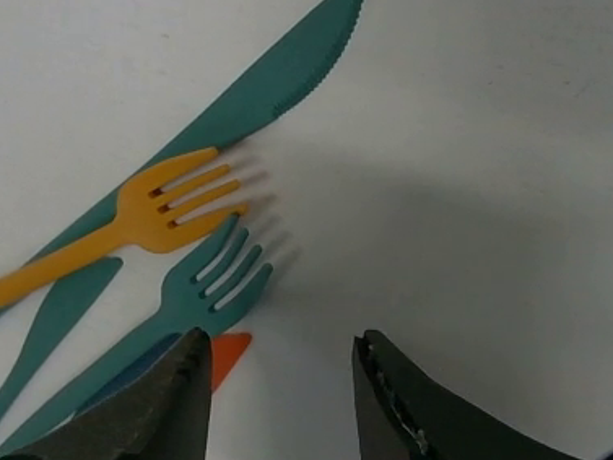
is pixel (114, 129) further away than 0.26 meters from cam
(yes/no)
No.
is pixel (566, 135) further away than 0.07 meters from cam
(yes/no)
Yes.
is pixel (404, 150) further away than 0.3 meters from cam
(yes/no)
No.
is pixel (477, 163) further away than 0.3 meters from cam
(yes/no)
No.
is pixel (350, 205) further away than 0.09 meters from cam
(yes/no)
Yes.
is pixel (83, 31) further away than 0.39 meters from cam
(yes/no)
No.
